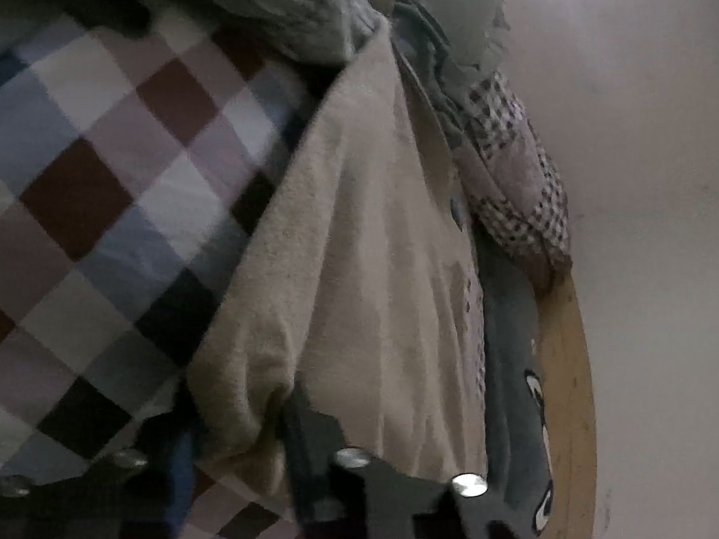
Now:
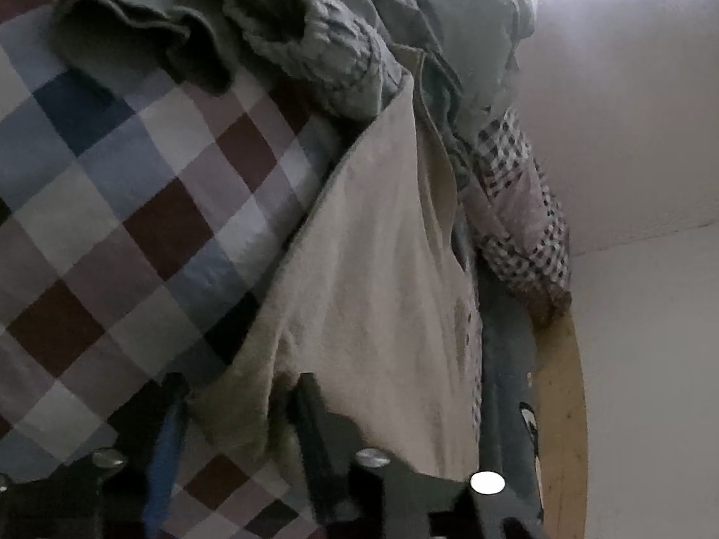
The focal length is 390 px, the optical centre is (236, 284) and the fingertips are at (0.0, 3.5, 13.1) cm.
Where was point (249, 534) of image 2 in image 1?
out of view
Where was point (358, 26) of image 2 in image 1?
out of view
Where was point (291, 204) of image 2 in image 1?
[240, 159]
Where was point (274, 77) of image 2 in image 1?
[216, 20]
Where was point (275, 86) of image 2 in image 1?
[219, 28]
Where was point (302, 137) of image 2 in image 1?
[255, 85]
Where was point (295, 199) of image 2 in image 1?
[245, 154]
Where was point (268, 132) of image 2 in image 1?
[208, 79]
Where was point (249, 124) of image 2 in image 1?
[181, 71]
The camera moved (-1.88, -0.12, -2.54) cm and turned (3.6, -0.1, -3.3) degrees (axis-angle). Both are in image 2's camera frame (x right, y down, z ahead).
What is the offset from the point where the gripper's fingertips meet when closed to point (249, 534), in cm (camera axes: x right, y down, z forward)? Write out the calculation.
Match in image 1: out of view, so can't triangulate
Depth ~ 15.9 cm
Right of the camera ~ 0.6 cm
Down from the camera ~ 12.0 cm
Offset = (right, down, depth) - fingertips = (0.6, 12.0, 15.9) - (0.0, 3.5, 13.1) = (0.6, 8.5, 2.8) cm
Would closing now pinch that exact spot? no
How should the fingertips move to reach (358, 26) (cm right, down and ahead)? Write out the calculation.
Match in image 1: out of view, so can't triangulate
Depth ~ 13.9 cm
Right of the camera ~ 5.4 cm
Down from the camera ~ -11.5 cm
Offset = (right, down, depth) - fingertips = (5.4, -11.5, 13.9) - (0.0, 3.5, 13.1) = (5.4, -15.0, 0.8) cm
Would closing now pinch that exact spot? no
